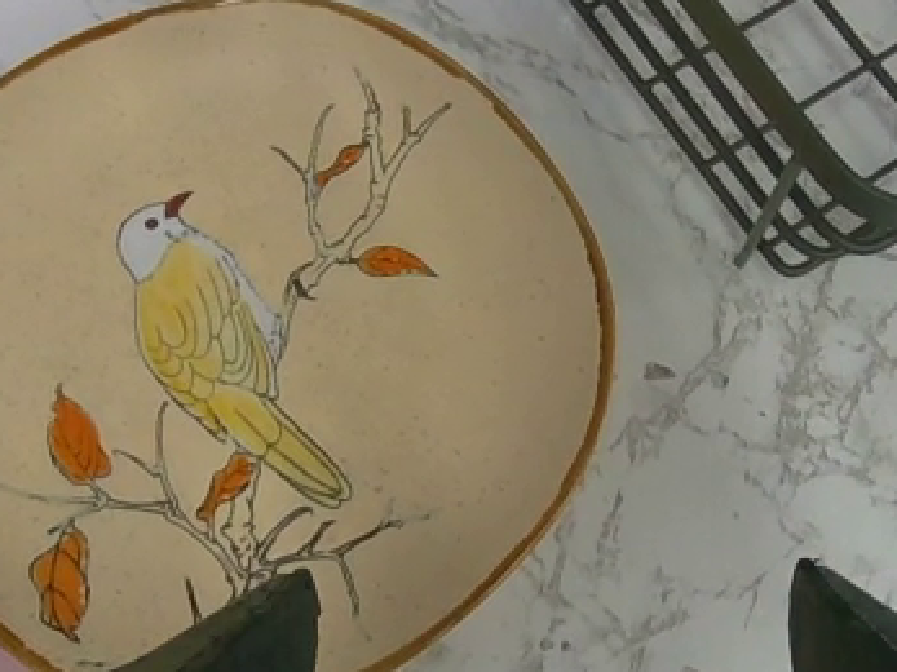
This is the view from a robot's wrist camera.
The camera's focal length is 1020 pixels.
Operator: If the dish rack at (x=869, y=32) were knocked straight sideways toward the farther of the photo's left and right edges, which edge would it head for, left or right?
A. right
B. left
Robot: B. left
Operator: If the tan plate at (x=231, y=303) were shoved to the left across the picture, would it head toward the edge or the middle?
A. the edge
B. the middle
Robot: A. the edge
